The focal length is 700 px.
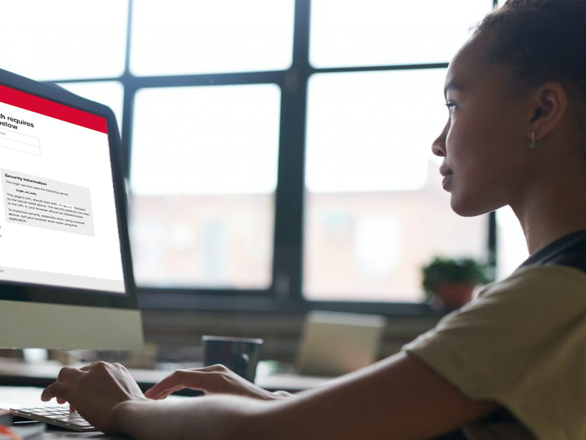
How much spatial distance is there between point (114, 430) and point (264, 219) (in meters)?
3.22

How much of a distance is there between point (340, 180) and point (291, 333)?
884mm

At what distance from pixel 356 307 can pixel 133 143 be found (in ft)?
5.22

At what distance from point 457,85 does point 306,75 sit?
310 cm

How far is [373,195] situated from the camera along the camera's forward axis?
12.7ft

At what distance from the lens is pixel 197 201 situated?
13.3 feet

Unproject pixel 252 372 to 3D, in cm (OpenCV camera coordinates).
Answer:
(-7, 27, 123)

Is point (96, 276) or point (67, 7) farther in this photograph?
point (67, 7)

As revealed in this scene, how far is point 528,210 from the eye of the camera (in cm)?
88

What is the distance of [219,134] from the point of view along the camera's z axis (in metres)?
4.02

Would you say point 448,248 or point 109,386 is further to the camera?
point 448,248

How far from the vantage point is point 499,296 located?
677 millimetres

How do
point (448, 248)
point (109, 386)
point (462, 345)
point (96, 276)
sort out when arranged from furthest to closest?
point (448, 248) > point (96, 276) > point (109, 386) > point (462, 345)

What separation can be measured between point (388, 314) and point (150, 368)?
1892mm

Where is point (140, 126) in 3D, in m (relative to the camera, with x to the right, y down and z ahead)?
(-0.90, -0.55, 4.11)

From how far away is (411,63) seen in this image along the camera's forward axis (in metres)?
3.84

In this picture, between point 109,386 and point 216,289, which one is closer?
point 109,386

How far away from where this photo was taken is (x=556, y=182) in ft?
2.80

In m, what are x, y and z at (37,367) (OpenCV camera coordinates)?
(-0.66, 0.38, 1.80)

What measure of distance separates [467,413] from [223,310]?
3.17m

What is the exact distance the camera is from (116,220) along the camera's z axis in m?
1.11

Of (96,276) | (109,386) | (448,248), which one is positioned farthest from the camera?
(448,248)

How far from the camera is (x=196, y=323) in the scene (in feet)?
12.3
